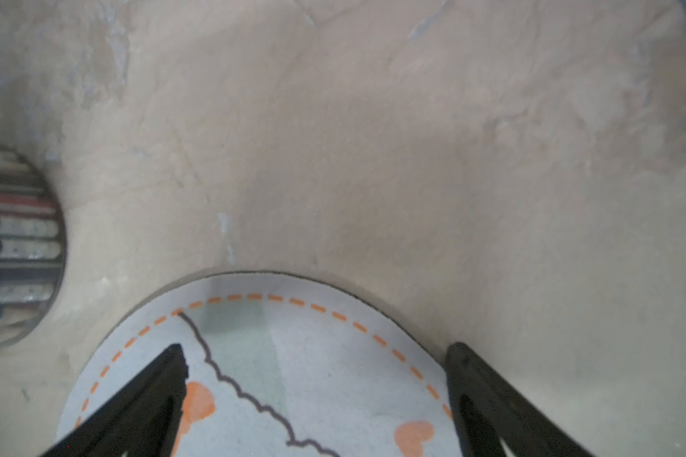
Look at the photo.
How far does the round white lamb-print coaster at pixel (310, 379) sit to either side of the jaws? Answer in m.
left by 0.002
